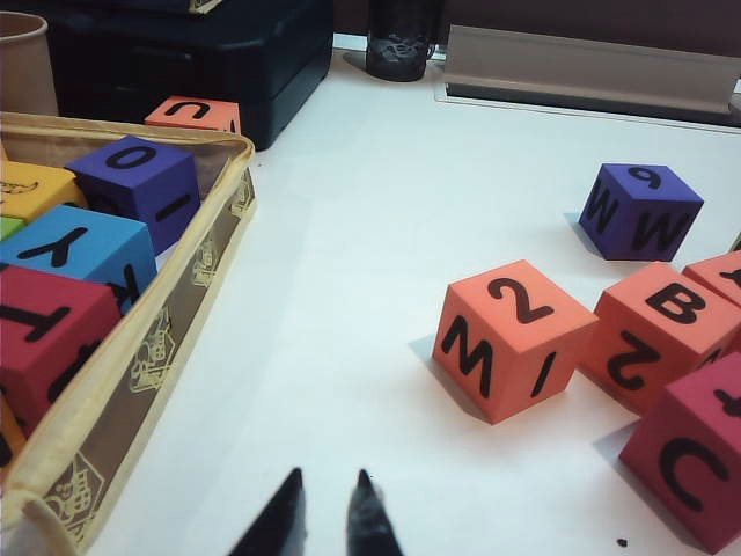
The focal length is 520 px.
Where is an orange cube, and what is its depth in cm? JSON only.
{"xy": [510, 338], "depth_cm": 22.7}
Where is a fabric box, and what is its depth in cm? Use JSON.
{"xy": [174, 313], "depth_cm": 25.7}
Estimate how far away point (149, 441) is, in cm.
23.1
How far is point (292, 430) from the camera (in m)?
0.24
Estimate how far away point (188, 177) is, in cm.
33.4
